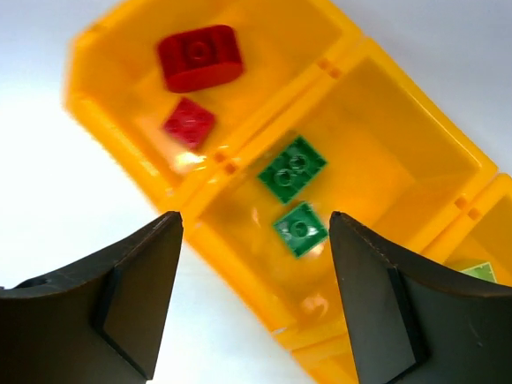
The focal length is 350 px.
Q1. Which way, right or left in the camera's view, would the dark green brick at (298, 163) move if kicked on the side turned away from the tiny red brick at (200, 59)?
A1. left

Q2. Tallying items from right to left across the image, does the dark green brick at (298, 163) get tallied before the tiny red brick at (200, 59)?
A2. yes

